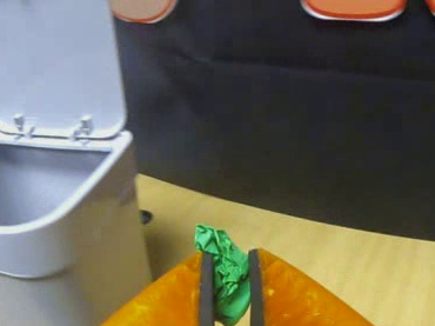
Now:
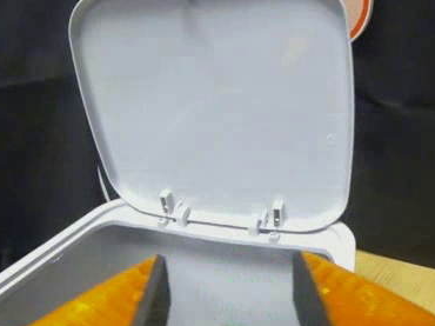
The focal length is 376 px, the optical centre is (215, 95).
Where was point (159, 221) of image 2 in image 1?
[14, 137]
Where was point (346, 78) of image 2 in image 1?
[113, 35]
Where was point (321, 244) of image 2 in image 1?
[114, 146]
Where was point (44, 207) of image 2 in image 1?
out of view
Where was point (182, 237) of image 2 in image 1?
[28, 147]
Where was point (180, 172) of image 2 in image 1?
[28, 105]
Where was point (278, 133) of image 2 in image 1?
[77, 66]
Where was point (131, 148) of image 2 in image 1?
out of view
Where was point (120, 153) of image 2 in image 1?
out of view
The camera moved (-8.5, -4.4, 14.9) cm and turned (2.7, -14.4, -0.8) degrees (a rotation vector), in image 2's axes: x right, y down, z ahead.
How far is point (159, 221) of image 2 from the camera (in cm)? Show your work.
In image 1: (14, 137)
Lens distortion: too large to triangulate
Depth ≈ 28.8 cm
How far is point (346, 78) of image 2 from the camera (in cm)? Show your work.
In image 1: (113, 35)
Lens distortion: too large to triangulate
Depth ≈ 20.9 cm
